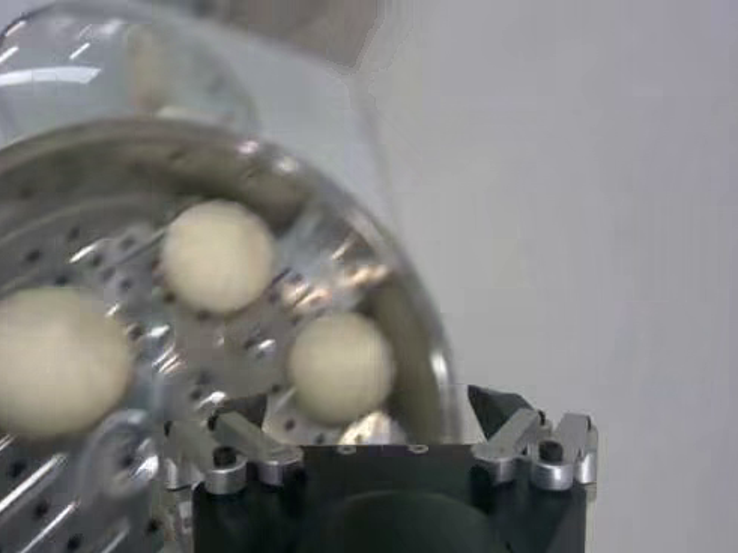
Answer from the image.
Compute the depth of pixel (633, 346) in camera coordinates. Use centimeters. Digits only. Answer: 44.6
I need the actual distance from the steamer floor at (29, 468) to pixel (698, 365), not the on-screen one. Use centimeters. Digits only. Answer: 46.6
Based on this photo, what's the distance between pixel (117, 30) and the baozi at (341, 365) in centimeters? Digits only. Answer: 53.9
